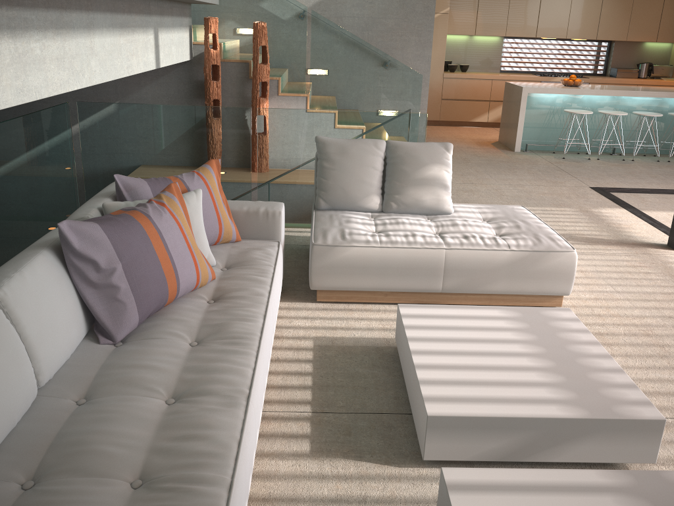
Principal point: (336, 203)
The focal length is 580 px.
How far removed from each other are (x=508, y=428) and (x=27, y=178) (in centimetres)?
331

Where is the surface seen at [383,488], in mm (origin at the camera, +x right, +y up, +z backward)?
(170, -1039, -2127)

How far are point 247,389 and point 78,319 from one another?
2.48 ft

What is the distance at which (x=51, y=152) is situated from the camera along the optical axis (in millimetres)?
4155

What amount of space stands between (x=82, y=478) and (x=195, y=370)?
0.55 metres

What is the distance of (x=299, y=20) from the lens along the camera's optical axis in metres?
6.34

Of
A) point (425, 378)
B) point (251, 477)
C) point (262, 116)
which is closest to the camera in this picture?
point (251, 477)

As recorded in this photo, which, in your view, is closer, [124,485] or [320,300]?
[124,485]

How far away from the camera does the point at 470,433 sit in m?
2.17

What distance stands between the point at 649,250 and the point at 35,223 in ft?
15.0

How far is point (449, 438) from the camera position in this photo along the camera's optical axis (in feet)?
7.14

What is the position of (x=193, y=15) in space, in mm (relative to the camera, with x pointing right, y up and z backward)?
(-1551, 2042, -6303)

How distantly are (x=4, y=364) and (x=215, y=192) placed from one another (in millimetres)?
1596

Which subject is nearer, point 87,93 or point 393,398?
point 393,398

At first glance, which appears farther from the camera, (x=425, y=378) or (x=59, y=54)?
(x=59, y=54)

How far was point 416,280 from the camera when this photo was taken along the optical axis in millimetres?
3439

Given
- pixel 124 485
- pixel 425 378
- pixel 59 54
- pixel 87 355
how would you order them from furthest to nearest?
pixel 59 54, pixel 425 378, pixel 87 355, pixel 124 485

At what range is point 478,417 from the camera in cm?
215

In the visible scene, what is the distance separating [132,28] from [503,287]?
126 inches

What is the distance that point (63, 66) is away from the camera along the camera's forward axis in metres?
3.18

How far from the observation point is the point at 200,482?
1589 mm

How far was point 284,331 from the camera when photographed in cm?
318

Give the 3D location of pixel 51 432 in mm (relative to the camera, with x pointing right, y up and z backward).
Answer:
(-876, -699, -1781)
